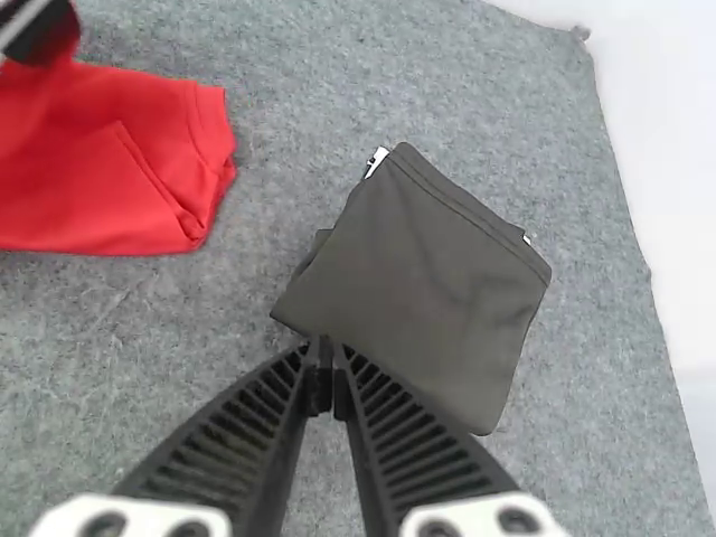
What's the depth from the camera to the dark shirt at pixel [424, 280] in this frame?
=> 0.339 m.
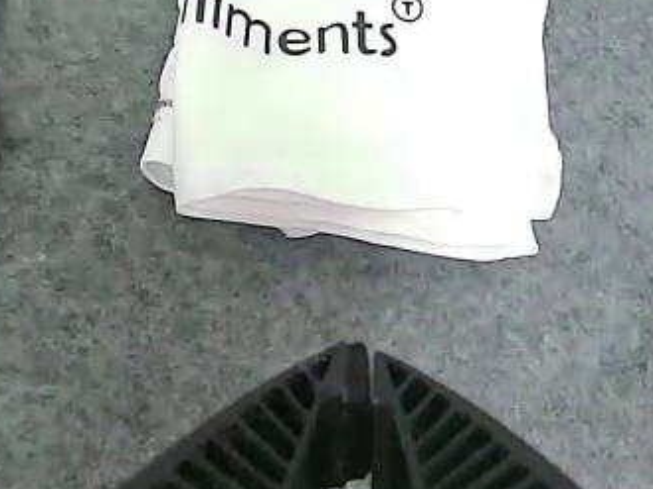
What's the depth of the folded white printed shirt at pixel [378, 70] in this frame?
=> 0.325 m.
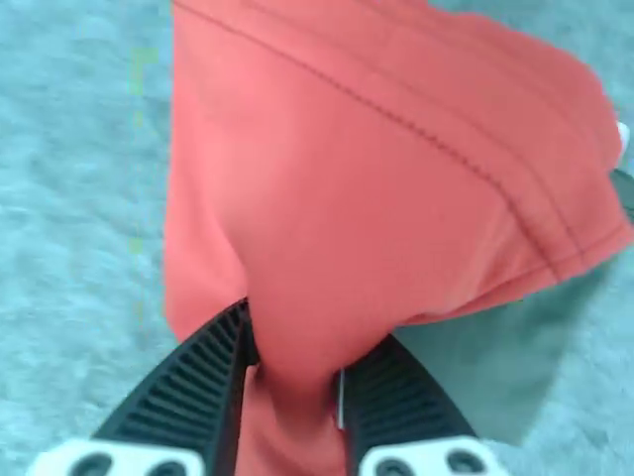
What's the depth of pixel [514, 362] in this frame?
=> 0.217 m.
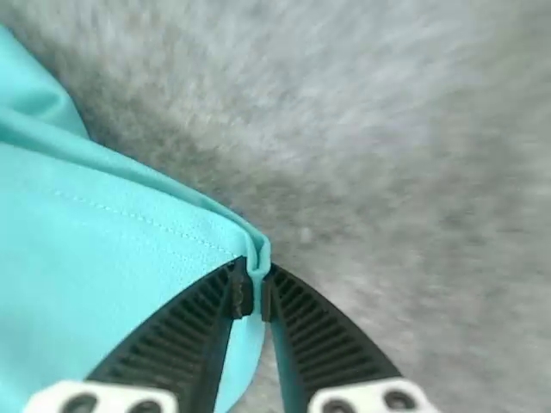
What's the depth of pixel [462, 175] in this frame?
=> 0.156 m.
